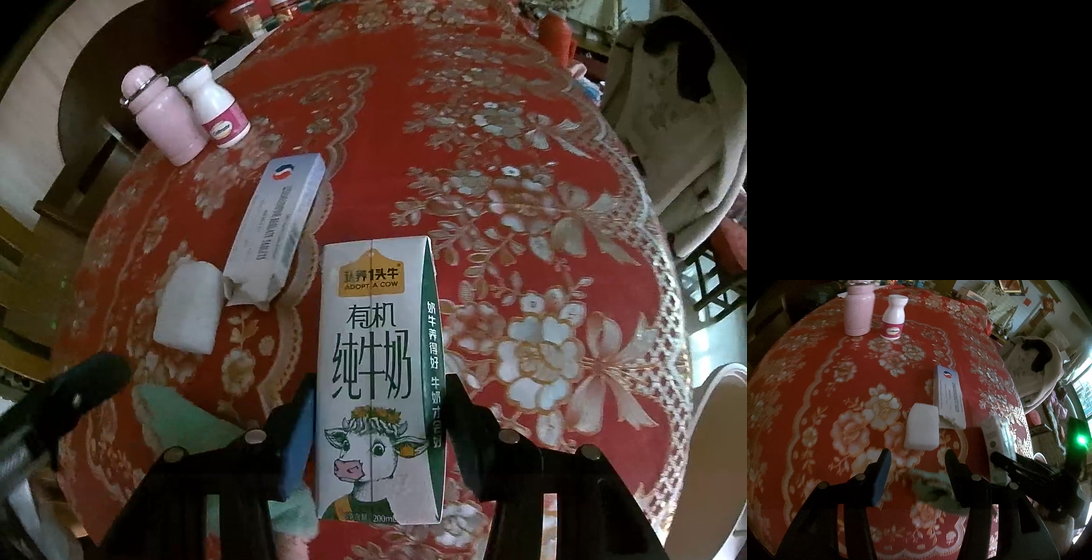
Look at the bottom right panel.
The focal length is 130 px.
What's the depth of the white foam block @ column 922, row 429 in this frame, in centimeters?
roughly 16.2 centimeters

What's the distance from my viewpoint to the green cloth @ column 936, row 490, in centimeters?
roughly 12.8 centimeters

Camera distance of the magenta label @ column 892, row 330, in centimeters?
roughly 23.8 centimeters

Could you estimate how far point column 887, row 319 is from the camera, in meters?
roughly 0.215 meters

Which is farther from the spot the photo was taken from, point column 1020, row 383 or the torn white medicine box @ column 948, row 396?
point column 1020, row 383

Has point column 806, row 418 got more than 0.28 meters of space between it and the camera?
no

